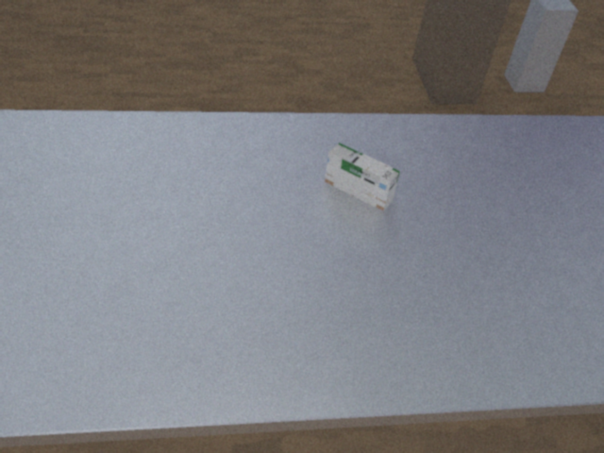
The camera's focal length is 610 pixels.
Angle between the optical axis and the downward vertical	45°
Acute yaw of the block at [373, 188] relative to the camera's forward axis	61°
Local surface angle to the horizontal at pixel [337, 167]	90°
